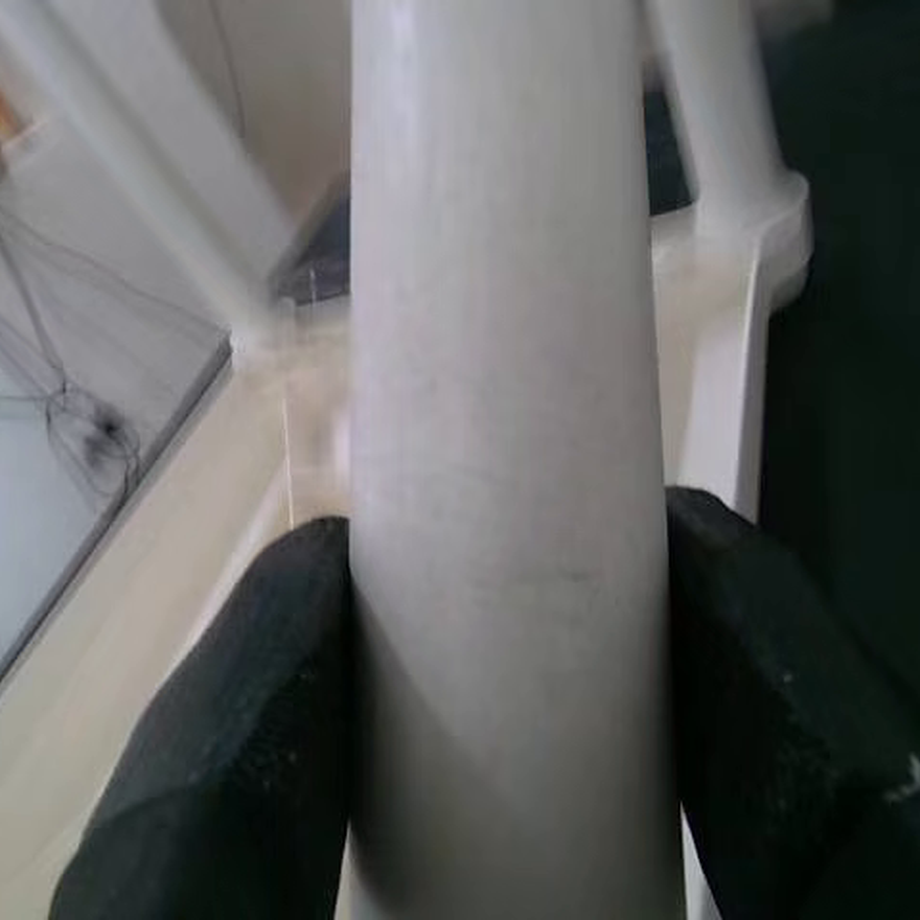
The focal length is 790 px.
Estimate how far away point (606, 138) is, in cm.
7.8
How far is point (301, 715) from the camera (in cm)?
6.3
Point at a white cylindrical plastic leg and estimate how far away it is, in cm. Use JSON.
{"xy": [510, 503], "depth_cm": 7.0}
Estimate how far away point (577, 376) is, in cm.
7.2
